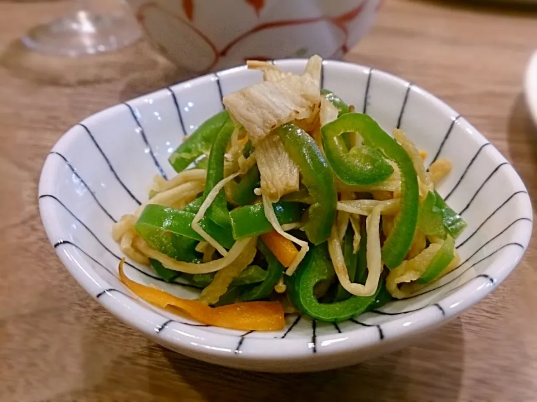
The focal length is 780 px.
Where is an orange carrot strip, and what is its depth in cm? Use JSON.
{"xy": [215, 314], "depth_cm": 19.3}
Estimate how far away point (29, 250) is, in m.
0.243
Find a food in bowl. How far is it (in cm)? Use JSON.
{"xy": [291, 212], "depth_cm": 20.3}
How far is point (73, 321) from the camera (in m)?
0.221
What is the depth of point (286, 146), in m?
0.200
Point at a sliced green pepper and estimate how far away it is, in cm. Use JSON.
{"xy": [406, 171], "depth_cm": 19.4}
